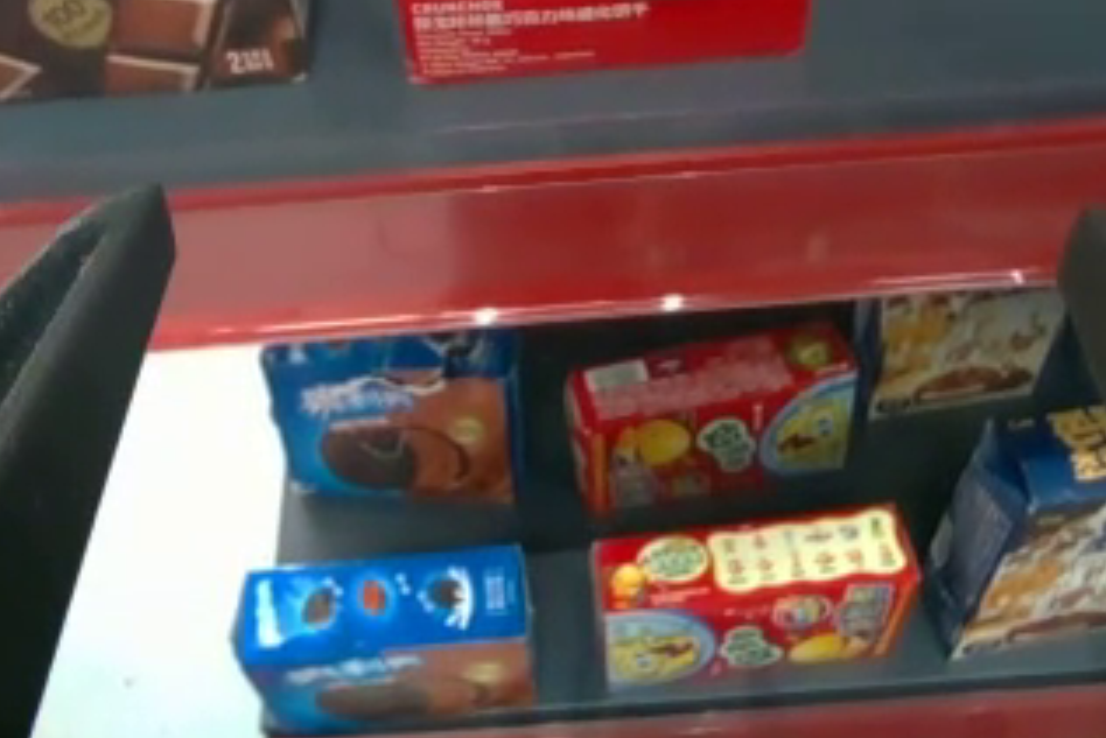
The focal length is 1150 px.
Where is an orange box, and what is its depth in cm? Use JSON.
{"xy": [754, 596], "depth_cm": 52.3}
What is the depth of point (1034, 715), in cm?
56.1
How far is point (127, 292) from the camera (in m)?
0.115
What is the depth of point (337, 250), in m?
0.266
